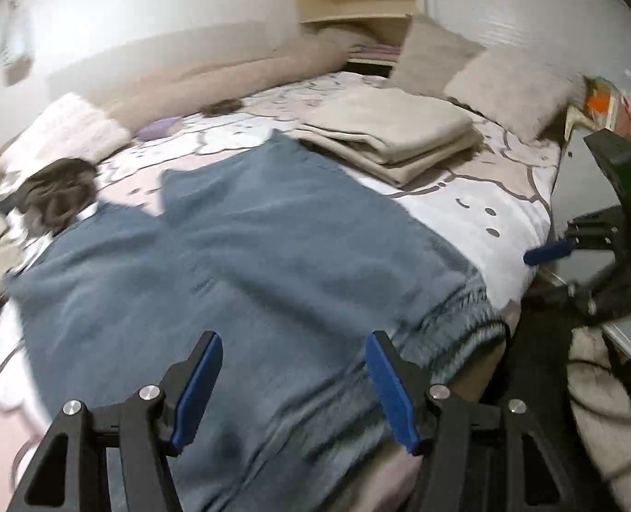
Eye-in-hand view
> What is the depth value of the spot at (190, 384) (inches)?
Somewhere near 2.9 in.
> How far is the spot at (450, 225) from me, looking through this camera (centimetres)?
Depth: 33.5 cm.
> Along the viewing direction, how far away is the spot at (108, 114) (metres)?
Somewhere near 0.698 m.
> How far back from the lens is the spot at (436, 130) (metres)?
About 0.415 m from the camera.
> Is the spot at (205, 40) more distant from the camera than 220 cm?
no
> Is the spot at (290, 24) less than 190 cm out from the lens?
yes
